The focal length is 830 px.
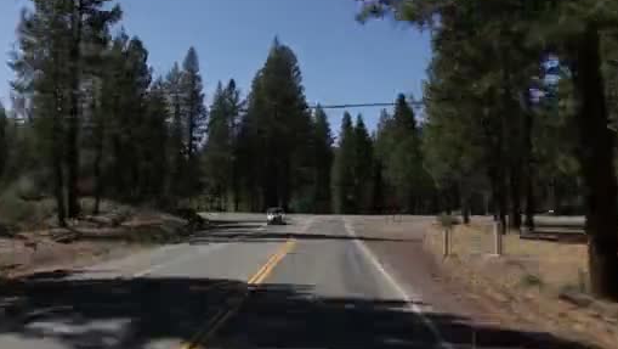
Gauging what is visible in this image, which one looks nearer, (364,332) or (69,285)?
(364,332)

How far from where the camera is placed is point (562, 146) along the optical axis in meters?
19.9

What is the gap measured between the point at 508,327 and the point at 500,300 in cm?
405

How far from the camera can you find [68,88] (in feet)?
138

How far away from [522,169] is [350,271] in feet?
84.3

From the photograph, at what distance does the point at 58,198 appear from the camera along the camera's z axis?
139 ft

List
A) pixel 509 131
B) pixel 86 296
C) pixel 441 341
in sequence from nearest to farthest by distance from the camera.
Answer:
pixel 441 341 → pixel 86 296 → pixel 509 131

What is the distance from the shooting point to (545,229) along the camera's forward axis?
5231 centimetres

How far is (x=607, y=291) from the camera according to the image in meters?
14.9

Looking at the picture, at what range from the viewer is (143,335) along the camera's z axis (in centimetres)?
1139

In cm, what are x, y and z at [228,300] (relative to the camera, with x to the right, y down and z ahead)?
(-152, 240, 1573)

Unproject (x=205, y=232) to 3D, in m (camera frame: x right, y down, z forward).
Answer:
(-6.84, 3.87, 54.89)

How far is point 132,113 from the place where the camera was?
55.8m

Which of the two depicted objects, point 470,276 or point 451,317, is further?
point 470,276

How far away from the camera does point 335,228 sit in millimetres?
62661

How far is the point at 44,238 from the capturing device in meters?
37.2

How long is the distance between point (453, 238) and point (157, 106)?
112 ft

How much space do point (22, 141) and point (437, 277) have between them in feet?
104

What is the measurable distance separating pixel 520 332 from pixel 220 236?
36801 mm

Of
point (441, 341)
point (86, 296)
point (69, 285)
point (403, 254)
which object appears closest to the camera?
point (441, 341)

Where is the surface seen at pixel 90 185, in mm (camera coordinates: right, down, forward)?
(-15600, 782, 58854)

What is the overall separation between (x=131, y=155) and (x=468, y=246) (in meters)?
34.5

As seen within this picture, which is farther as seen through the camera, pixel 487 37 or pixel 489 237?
pixel 489 237
